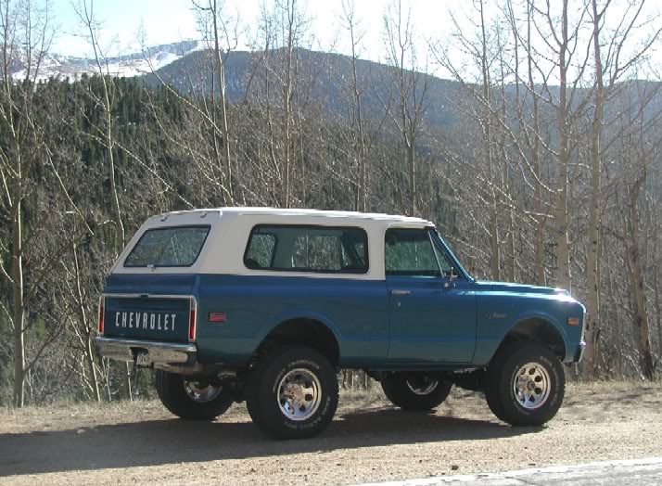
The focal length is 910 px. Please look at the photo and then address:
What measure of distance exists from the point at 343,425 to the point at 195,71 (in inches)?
541

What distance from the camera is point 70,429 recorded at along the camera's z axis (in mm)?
8703

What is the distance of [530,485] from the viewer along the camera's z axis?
6.36 metres

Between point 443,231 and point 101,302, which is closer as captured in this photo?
point 101,302

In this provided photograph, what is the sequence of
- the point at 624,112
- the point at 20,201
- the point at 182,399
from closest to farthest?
the point at 182,399
the point at 624,112
the point at 20,201

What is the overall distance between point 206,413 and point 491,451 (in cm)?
306

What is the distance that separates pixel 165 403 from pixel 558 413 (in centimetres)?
447

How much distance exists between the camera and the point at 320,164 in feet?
83.1

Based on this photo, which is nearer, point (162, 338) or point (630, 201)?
point (162, 338)

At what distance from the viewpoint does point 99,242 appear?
33.6 m

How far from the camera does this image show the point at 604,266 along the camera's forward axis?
132 ft

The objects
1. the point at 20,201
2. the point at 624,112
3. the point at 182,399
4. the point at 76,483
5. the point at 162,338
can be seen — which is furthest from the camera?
the point at 20,201

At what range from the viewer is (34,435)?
8.40m

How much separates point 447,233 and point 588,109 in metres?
15.5

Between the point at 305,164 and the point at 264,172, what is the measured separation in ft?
11.8

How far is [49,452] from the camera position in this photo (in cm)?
764

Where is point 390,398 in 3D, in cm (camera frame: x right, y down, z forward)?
(69, 179, 1047)

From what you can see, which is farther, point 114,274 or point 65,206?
point 65,206

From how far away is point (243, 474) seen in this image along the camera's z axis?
6.74 m

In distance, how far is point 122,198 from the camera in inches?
1185

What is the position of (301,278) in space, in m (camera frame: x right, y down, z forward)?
(-0.26, 0.32, 8.20)

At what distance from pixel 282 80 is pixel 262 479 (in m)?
14.5

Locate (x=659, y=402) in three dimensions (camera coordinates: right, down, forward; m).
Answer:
(4.11, 1.99, 11.38)
